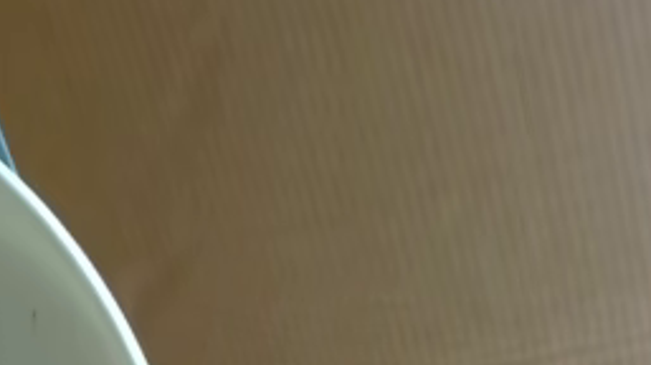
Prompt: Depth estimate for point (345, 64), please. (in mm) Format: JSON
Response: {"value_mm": 491}

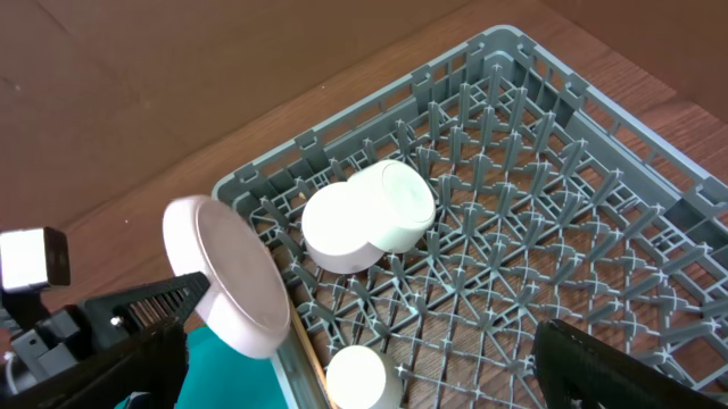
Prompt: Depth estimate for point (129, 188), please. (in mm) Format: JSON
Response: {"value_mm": 675}

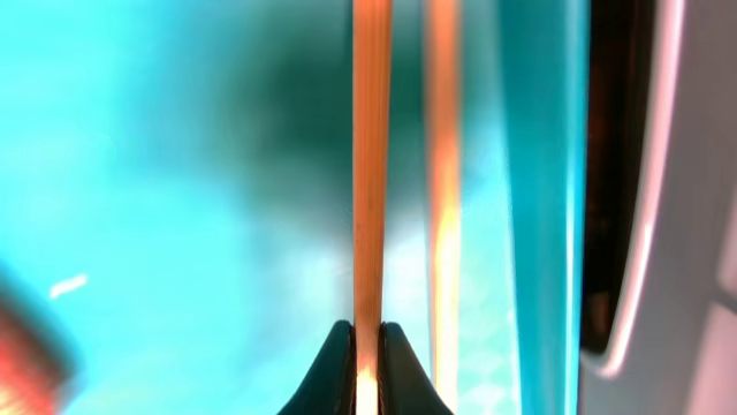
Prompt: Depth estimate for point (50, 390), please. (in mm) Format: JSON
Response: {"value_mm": 135}

